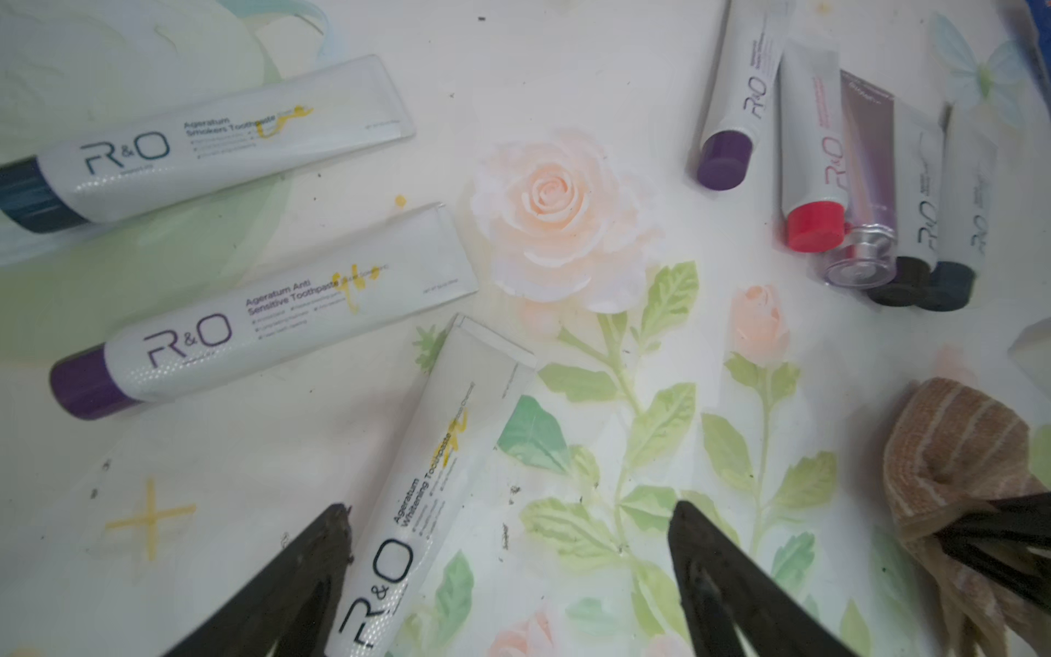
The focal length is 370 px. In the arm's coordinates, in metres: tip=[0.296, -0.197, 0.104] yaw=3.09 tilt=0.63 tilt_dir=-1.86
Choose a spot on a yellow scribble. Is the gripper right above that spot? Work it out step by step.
Yellow scribble: at (457, 430)
Where the gripper would land: (490, 460)
Gap right in the picture ≈ -0.016 m
Gap up in the picture ≈ 0.013 m
Picture right, in the arm's axes = (cos(yaw), sin(yaw)) = (cos(3.09), sin(3.09)) = (-0.999, 0.052)
Picture up, in the arm's axes = (-sin(yaw), cos(yaw)) = (-0.052, -0.999)
Move = gap right * picture right + gap up * picture up = -0.016 * (-0.999, 0.052) + 0.013 * (-0.052, -0.999) = (0.015, -0.014) m
Goal = tip + move = (0.296, -0.197) + (0.015, -0.014) = (0.311, -0.211) m
Length of the move = sqrt(0.015^2 + (-0.014)^2) = 0.021 m
Lined up (within 0.02 m)? 0.021 >= 0.02, so no
